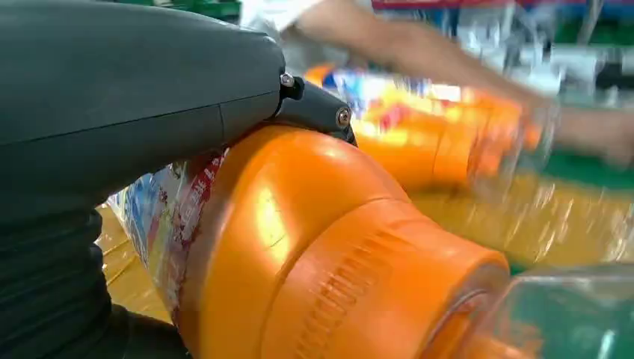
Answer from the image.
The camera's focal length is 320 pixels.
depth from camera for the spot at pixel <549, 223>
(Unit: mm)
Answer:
approximately 219mm
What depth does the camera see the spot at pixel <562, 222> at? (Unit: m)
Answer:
approximately 0.218m
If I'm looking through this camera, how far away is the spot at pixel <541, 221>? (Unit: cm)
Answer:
approximately 22.2cm
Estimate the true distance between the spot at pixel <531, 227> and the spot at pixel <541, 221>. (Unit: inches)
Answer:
approximately 0.4in
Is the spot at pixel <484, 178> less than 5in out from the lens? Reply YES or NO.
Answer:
NO
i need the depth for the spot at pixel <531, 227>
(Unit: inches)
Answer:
approximately 8.6in
